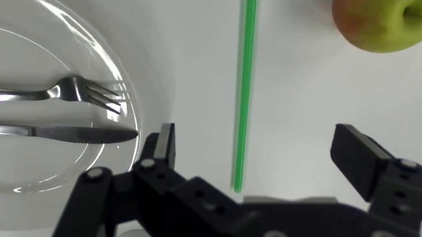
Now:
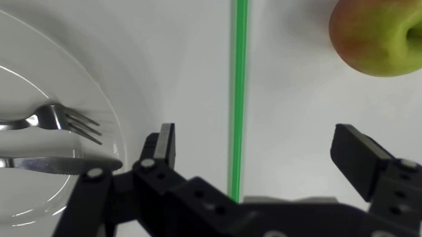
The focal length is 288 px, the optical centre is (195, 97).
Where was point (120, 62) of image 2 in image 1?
[136, 37]
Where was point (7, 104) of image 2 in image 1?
[30, 76]
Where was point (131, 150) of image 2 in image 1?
[144, 122]
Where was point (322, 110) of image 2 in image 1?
[322, 86]
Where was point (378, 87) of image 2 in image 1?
[375, 65]
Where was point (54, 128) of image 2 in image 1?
[75, 100]
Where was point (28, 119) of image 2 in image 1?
[49, 90]
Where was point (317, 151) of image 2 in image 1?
[316, 125]
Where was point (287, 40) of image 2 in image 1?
[293, 19]
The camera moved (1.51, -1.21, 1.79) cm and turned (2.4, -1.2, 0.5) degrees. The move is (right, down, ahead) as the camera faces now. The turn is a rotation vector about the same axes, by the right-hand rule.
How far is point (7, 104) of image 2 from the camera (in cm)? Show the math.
In image 1: (30, 76)
Lens distortion: small
With the camera's turn undone = (30, 76) rotated by (-2.4, 1.2, -0.5) degrees = (38, 90)
Disparity in x = 38 - 7 = 31 px
Pixels from centre = 38 - 195 = -157 px
Depth = (focal length * move right - pixels from centre * move ahead) / disparity = (288 * 1.51 - (-157) * 1.79) / 31 = (434.88 - (-281.03)) / 31 = 715.91 / 31 = 23.1 cm
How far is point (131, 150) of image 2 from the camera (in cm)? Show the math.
In image 1: (144, 122)
Lens distortion: small
With the camera's turn undone = (144, 122) rotated by (-2.4, 1.2, -0.5) degrees = (150, 135)
Disparity in x = 150 - 131 = 19 px
Pixels from centre = 150 - 195 = -45 px
Depth = (focal length * move right - pixels from centre * move ahead) / disparity = (288 * 1.51 - (-45) * 1.79) / 19 = (434.88 - (-80.55)) / 19 = 515.43 / 19 = 27.1 cm
